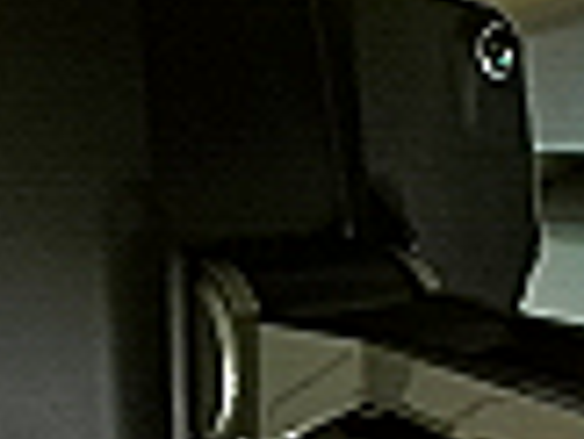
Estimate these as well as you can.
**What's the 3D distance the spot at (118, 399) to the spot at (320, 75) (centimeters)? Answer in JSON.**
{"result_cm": 33.3}

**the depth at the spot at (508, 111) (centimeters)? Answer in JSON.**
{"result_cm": 67.5}

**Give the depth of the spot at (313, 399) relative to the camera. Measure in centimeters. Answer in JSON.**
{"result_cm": 35.3}

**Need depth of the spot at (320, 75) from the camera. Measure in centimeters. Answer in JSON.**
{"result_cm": 60.1}

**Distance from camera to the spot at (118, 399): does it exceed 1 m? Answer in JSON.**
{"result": false}

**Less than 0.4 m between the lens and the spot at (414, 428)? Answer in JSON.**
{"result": true}

